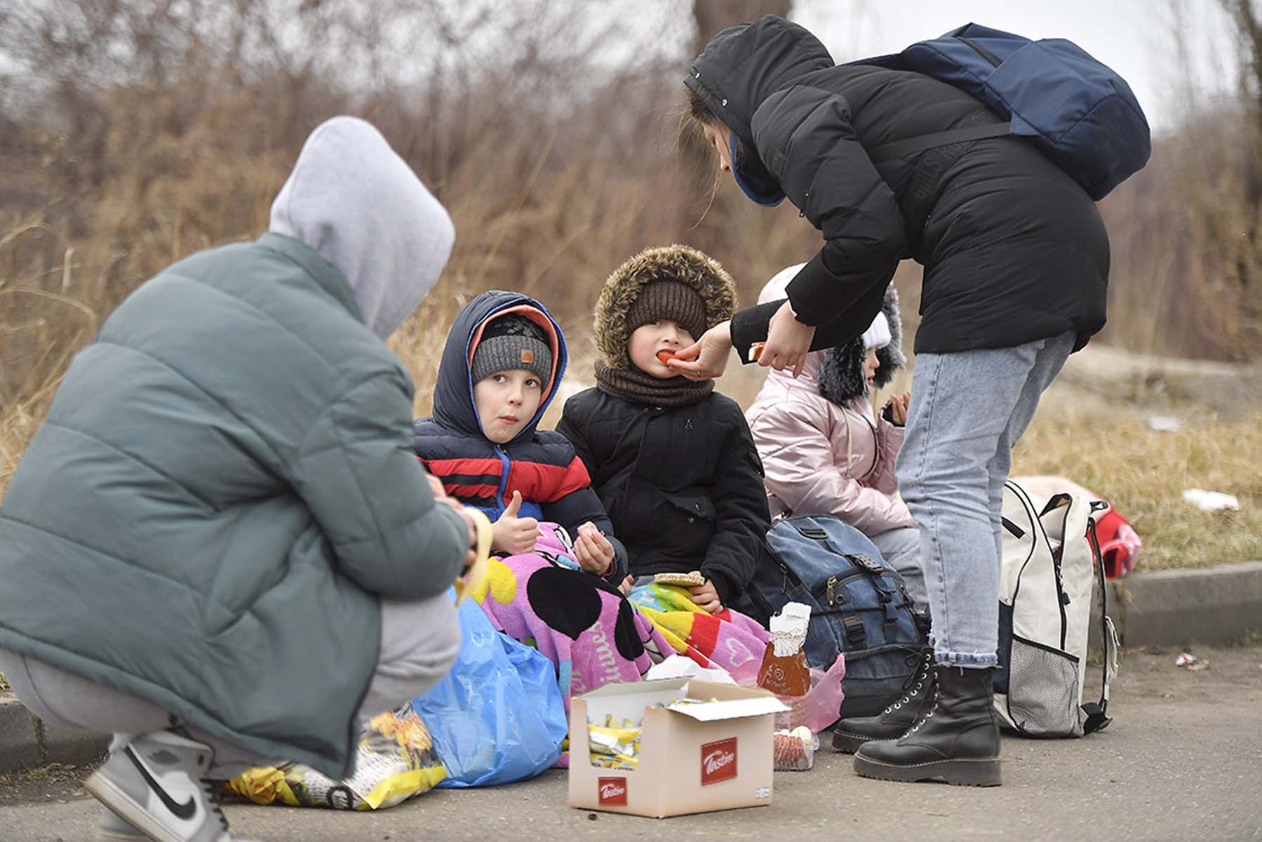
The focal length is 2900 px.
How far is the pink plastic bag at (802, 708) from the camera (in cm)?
824.2
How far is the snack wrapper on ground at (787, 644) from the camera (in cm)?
799.2
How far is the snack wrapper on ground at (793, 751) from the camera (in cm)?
759.0
